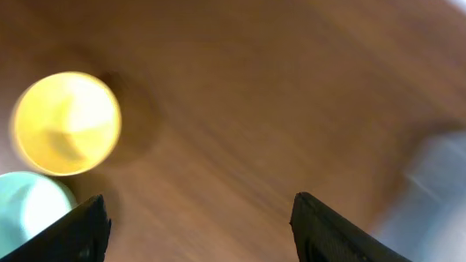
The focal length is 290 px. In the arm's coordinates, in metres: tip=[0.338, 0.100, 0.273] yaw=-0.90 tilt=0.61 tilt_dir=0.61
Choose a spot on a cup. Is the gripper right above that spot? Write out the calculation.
Cup: at (66, 112)
Going straight down, the gripper lands at: (192, 166)
Offset right in the image ~ -0.167 m
Offset up in the image ~ 0.068 m
Image right, in the arm's axes = (cos(yaw), sin(yaw)) = (cos(-0.90), sin(-0.90)) = (0.622, -0.783)
Image up, in the arm's axes = (-sin(yaw), cos(yaw)) = (0.783, 0.622)
Move = offset right * image right + offset up * image up = -0.167 * (0.622, -0.783) + 0.068 * (0.783, 0.622) = (-0.051, 0.173) m
New position = tip + move = (0.338, 0.100) + (-0.051, 0.173) = (0.287, 0.273) m
Length of the move = sqrt((-0.051)**2 + 0.173**2) = 0.180 m
Lined up (within 0.02 m)? 0.180 >= 0.02, so no
